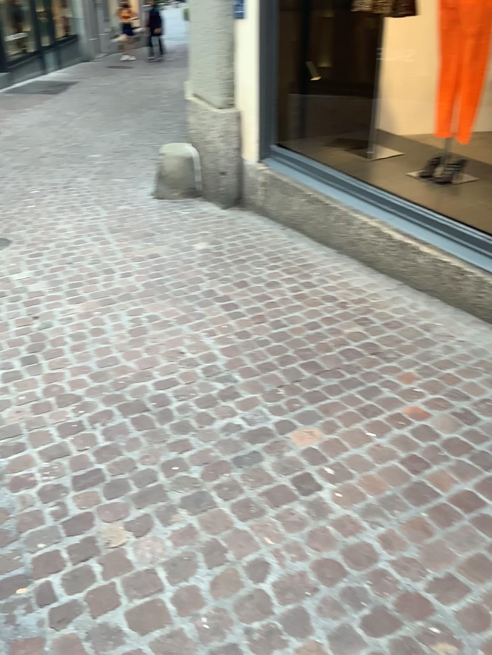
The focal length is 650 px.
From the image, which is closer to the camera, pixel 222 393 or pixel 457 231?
pixel 222 393

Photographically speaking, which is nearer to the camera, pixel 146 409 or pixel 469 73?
pixel 146 409

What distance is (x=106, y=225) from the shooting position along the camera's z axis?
4685mm

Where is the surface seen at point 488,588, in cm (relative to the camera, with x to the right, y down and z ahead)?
(65, 70, 172)

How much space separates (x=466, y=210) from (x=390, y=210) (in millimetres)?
425

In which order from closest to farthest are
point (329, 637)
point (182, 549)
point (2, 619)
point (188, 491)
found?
point (329, 637) < point (2, 619) < point (182, 549) < point (188, 491)

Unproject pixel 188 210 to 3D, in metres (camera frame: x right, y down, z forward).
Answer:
(-0.43, -0.88, 4.90)

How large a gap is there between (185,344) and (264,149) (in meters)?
2.12

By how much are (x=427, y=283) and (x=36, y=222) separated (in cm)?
295

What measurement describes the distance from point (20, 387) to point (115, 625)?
1.38m

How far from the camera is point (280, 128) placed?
4.68 metres

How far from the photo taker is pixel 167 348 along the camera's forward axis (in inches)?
120

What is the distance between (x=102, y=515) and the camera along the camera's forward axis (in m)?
2.06

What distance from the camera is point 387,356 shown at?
285 centimetres

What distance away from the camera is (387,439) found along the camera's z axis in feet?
7.65

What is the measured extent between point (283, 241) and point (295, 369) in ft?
5.38

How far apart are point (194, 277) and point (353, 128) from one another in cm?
194

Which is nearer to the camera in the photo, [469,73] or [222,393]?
[222,393]

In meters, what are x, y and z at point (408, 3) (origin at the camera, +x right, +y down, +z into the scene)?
(0.98, -1.95, 3.86)

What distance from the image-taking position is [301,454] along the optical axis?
2.29 m

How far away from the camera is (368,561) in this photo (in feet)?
6.02

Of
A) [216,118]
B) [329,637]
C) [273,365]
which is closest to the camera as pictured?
[329,637]

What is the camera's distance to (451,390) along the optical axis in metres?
2.58
